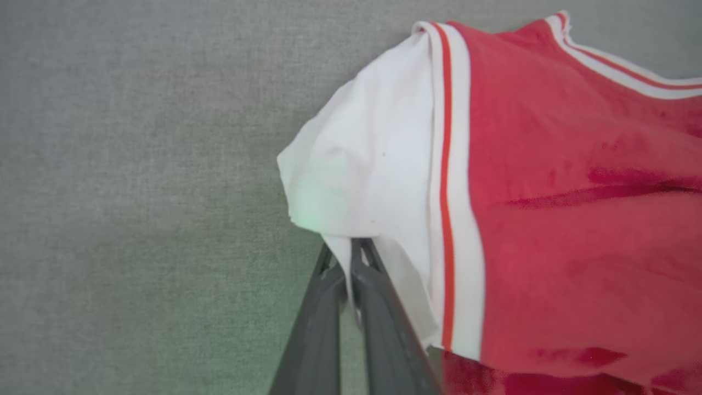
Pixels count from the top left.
[request] Could you estimate how far the spot at pixel (x=138, y=277) is from the camera?
[reply] 12.8 centimetres or so.
[request] how about the spot at pixel (x=249, y=281), is it farther than 6 centimetres from the camera
(yes/no)
[reply] yes
[request] If you stretched a string from the spot at pixel (x=515, y=125) straight to the spot at pixel (x=140, y=46), how long would it be?
[reply] My estimate is 21.9 centimetres.
[request] need distance the spot at pixel (x=249, y=281) to the spot at pixel (x=138, y=277)
[reply] Around 5.3 centimetres.
[request] Compute the depth of the spot at pixel (x=207, y=311) in camera coordinates.
[reply] It's roughly 12.8 centimetres from the lens.
